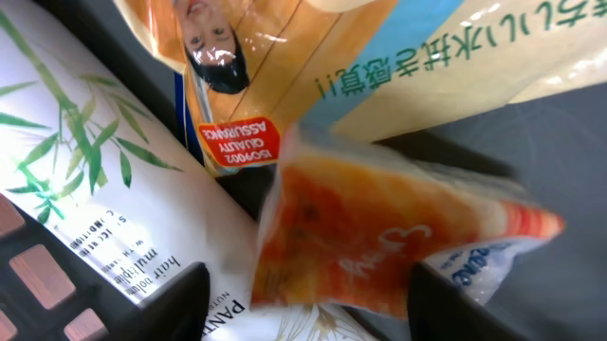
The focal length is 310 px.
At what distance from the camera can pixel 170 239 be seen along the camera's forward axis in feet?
0.322

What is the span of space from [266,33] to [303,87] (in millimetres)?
15

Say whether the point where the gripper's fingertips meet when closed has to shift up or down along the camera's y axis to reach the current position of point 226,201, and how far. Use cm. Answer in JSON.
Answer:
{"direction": "up", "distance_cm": 2.3}

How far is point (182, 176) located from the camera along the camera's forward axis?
10.2cm

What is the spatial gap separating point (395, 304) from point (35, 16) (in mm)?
143

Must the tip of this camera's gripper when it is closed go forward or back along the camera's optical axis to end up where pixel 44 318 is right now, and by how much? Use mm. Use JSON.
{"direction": "forward", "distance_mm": 28}

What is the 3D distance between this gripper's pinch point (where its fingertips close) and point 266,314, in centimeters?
2.6

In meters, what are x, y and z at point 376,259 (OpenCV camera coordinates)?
(0.021, 0.025, 0.089)

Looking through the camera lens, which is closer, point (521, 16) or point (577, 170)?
point (521, 16)

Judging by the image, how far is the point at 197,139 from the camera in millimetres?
112

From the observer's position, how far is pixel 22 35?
0.087 metres

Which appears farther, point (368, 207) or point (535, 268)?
point (535, 268)

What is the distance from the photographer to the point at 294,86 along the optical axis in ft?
0.256

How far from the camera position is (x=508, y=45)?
69 millimetres

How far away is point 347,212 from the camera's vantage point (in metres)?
0.081

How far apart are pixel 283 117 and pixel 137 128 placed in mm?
50

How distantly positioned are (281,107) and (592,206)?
10.3 centimetres

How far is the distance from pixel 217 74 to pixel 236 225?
54 millimetres

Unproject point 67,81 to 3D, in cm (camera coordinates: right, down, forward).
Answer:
(-7.0, -2.7, 9.0)

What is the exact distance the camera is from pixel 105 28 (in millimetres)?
110

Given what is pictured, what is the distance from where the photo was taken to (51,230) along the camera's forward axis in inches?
3.80

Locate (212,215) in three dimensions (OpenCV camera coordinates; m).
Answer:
(-0.031, 0.015, 0.105)

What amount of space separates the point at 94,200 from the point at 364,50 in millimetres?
87

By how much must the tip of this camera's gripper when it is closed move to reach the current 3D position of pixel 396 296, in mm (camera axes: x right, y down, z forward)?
(30, 5, 1)

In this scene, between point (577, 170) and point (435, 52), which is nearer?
point (435, 52)
